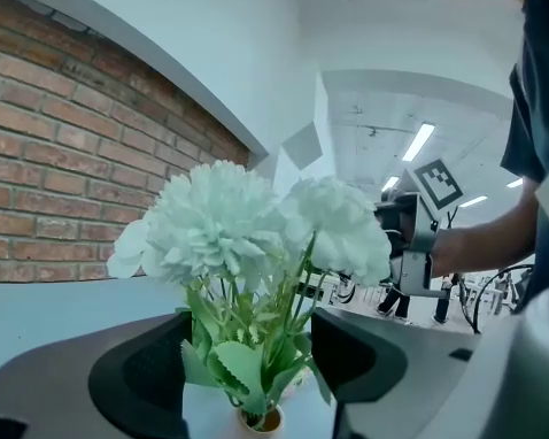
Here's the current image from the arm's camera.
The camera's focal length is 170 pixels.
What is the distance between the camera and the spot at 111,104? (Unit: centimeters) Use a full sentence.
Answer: The range from the camera to the spot at 111,104 is 30.7 centimeters.
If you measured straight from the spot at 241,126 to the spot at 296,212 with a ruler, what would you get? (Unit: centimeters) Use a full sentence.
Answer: A straight line from the spot at 241,126 to the spot at 296,212 would be 74.7 centimeters long.
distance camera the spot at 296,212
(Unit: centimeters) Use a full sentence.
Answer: The spot at 296,212 appears at a camera distance of 7.6 centimeters.
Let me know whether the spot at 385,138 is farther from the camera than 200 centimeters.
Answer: Yes.
